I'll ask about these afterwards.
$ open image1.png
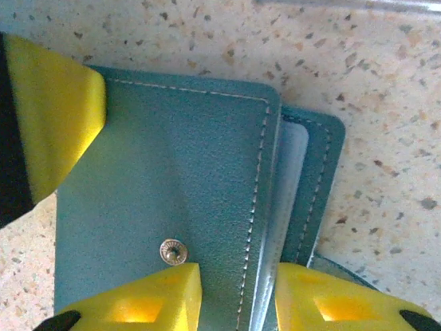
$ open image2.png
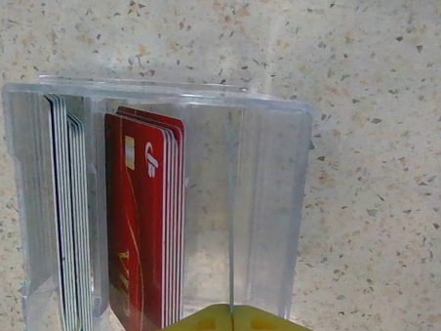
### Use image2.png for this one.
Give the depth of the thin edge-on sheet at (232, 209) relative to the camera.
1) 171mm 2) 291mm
1

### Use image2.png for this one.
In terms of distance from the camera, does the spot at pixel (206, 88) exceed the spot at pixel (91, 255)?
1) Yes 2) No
1

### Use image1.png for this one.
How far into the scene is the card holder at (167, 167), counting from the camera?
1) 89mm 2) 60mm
1

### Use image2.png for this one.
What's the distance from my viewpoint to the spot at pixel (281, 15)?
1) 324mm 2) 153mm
2

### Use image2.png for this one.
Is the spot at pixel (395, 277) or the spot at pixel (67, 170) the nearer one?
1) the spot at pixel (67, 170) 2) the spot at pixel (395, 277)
1

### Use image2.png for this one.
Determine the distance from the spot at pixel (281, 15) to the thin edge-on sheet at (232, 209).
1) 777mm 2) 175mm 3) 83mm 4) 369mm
3

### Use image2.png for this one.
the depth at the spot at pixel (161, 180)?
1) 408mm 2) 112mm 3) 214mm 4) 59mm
2

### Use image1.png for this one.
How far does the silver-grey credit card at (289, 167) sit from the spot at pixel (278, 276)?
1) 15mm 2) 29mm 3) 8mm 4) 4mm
2

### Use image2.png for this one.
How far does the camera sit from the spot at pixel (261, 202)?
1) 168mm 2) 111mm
1

